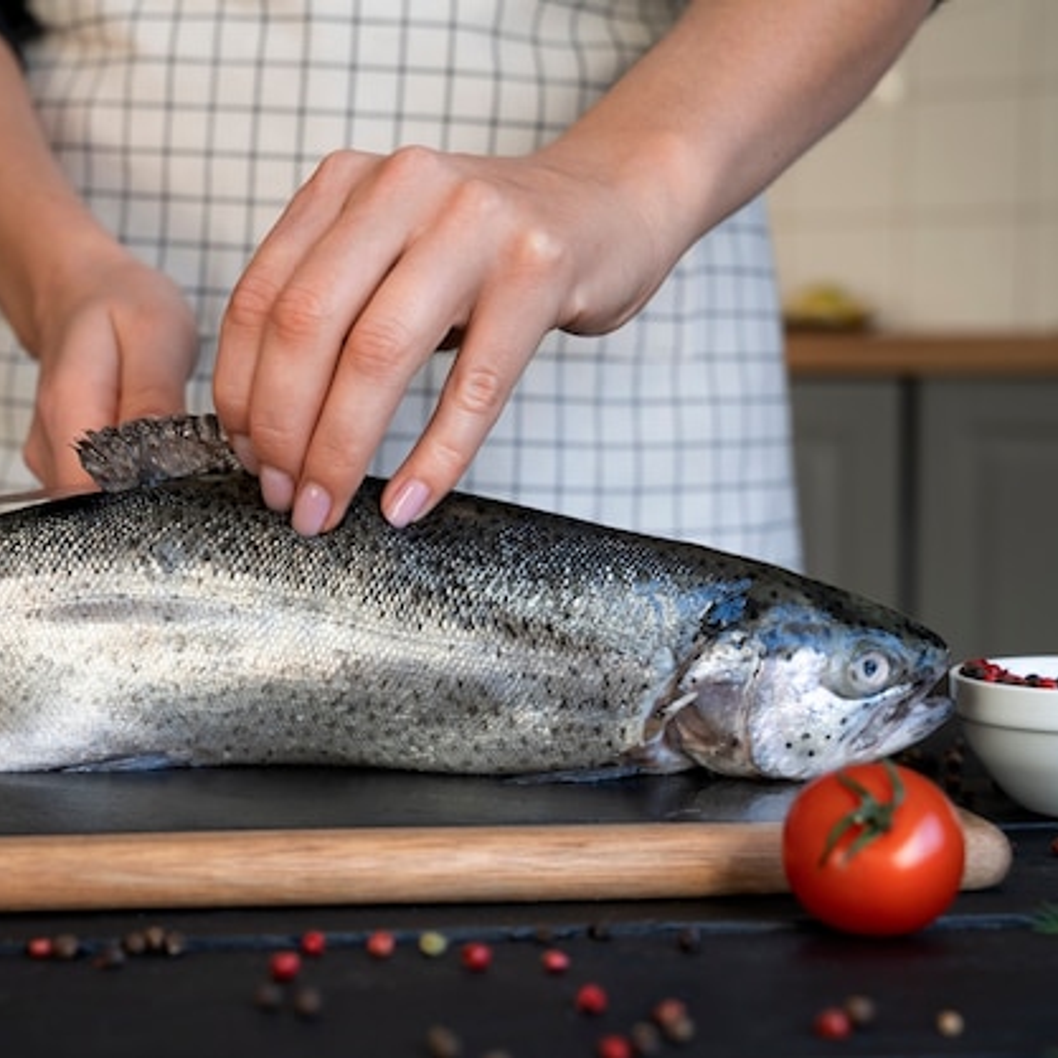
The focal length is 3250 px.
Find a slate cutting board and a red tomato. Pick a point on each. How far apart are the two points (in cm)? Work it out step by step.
Slate cutting board: pixel (171, 838), depth ~ 90.6 cm
Red tomato: pixel (874, 851), depth ~ 85.5 cm
Offset across the image ~ 18.7 cm
Depth offset = 90.6 - 85.5 = 5.1 cm
Distance = sqrt(offset across the image**2 + depth offset**2) = sqrt(18.7**2 + 5.1**2) = 19.4 cm
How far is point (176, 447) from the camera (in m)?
1.04
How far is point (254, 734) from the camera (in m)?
1.03
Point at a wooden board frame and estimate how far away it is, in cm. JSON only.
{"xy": [191, 868], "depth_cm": 89.6}
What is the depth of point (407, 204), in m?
0.94
